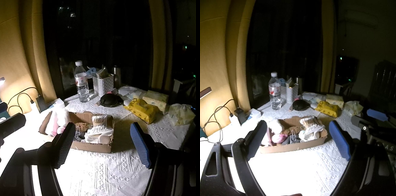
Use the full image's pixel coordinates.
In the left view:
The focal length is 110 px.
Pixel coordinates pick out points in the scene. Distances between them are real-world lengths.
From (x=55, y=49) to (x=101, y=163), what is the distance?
22.29 inches

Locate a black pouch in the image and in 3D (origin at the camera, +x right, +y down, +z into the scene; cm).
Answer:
(109,100), at (5.8, 1.1, 51.7)

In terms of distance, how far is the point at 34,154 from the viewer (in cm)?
6.5

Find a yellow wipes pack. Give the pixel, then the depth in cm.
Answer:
(142,110), 41.5 cm

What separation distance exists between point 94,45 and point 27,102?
51.7 cm

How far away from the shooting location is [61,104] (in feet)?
1.772

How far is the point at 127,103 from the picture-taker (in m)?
0.525

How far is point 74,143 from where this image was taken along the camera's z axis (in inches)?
11.79

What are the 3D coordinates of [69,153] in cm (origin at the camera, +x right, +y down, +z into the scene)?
(-9.9, 19.1, 31.9)

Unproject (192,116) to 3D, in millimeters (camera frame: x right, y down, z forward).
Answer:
(428, 90, 335)

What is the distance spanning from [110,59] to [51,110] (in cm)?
50.8

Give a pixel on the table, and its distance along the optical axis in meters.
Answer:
(104,172), 0.258 meters

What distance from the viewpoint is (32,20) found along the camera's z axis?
0.274m

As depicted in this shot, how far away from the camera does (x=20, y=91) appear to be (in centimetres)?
41.4

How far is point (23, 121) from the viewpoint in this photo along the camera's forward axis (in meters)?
0.109

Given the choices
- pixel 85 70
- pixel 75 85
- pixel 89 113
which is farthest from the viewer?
pixel 75 85

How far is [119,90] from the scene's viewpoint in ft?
2.031

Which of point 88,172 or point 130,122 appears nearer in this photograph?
point 88,172

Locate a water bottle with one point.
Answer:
(82,84)

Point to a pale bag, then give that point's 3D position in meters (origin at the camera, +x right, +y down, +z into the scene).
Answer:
(181, 114), at (0.369, 0.075, 0.357)

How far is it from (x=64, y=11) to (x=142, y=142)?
654 mm

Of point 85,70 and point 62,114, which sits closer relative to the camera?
point 62,114

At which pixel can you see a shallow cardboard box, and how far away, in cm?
[92,146], 29.3 cm
